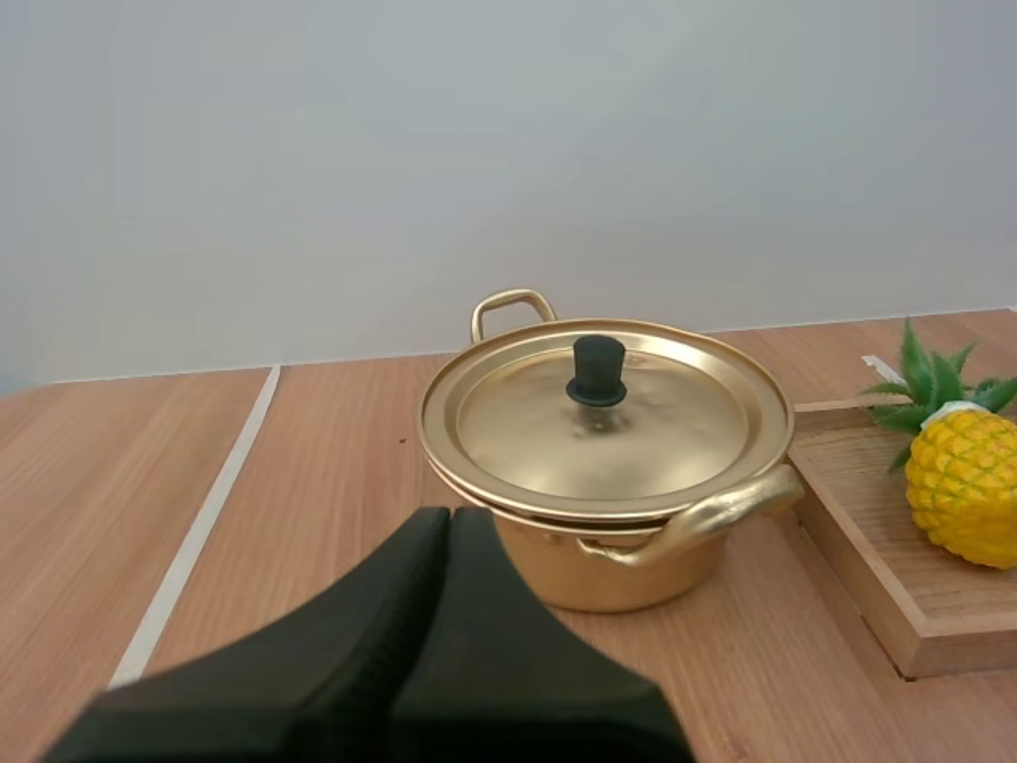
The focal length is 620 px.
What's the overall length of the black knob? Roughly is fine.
about 3 centimeters
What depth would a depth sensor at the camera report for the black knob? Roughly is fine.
about 27 centimeters
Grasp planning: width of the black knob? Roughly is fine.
about 2 centimeters
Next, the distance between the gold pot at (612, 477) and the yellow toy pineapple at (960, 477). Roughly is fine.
about 15 centimeters
